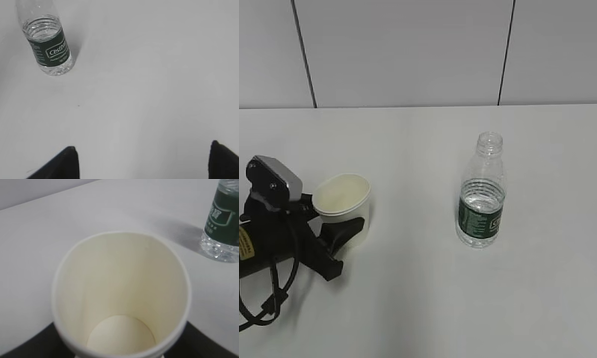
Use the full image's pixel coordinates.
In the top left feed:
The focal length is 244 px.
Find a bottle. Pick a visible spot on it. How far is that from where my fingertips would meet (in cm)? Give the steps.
Where the fingertips would meet: at (144, 161), depth ≈ 12.1 cm
Bottle: at (46, 42), depth ≈ 36.7 cm
Forward = object depth - fingertip depth = 36.7 - 12.1 = 24.6 cm
Right of the fingertips ≈ -14.9 cm
Down from the fingertips ≈ -12.7 cm
Distance = √(forward² + right² + down²) = √(24.6² + (-14.9)² + (-12.7)²) = 31.4 cm
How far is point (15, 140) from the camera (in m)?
0.355
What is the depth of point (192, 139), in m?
0.361
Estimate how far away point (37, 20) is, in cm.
34.5
